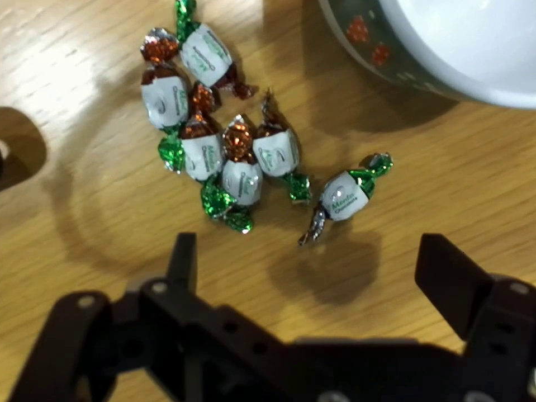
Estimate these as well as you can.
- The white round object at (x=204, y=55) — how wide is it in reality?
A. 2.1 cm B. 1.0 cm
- A
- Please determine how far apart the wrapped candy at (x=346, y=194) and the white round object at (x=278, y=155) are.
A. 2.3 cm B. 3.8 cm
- B
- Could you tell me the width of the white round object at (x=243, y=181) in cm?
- 1.9 cm
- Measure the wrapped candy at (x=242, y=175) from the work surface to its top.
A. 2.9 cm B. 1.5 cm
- B
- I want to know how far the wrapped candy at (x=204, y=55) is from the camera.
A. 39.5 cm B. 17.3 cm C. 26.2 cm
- B
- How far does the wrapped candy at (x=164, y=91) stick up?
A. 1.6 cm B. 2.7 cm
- A
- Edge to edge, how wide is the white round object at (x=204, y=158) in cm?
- 1.8 cm
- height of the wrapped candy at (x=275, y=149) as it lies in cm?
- 1.7 cm
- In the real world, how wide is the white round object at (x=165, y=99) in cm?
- 1.9 cm
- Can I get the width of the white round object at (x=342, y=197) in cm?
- 1.9 cm
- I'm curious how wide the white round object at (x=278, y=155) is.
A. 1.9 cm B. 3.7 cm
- A
